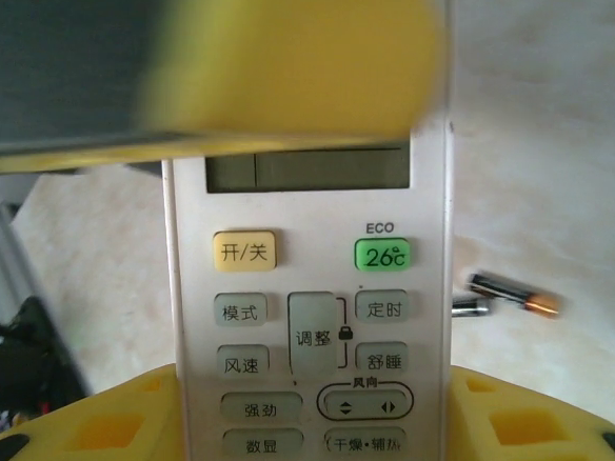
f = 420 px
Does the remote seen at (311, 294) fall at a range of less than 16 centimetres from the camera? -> Yep
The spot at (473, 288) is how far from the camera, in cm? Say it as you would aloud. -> Twenty-three centimetres
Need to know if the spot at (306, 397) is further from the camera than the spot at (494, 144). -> Nope
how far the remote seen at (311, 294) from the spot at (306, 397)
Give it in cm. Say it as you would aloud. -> Two centimetres
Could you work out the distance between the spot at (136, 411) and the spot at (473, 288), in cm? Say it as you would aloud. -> Twenty centimetres
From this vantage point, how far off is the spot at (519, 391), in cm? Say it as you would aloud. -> Seven centimetres
